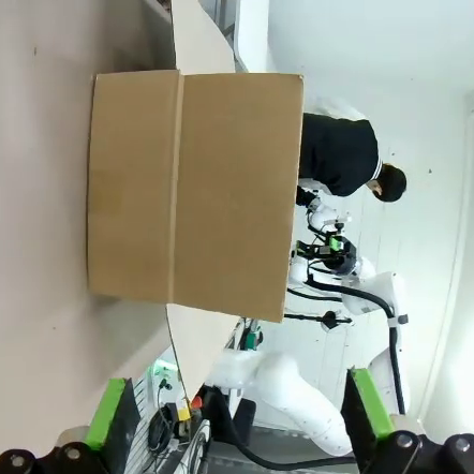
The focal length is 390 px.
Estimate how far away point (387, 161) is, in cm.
294.7
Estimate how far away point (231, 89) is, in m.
0.35
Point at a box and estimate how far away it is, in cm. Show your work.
Position in the image: (195, 152)
Edge pixels: (182, 305), (200, 75)
Apparent span = √((200 − 182)² + (305 − 75)²) = 231 px
Real span ≈ 23.8 cm
Distance from the camera = focal length × real span / apparent span = 390 × 23.8 / 231 = 40.2 cm
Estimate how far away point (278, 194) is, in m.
0.36
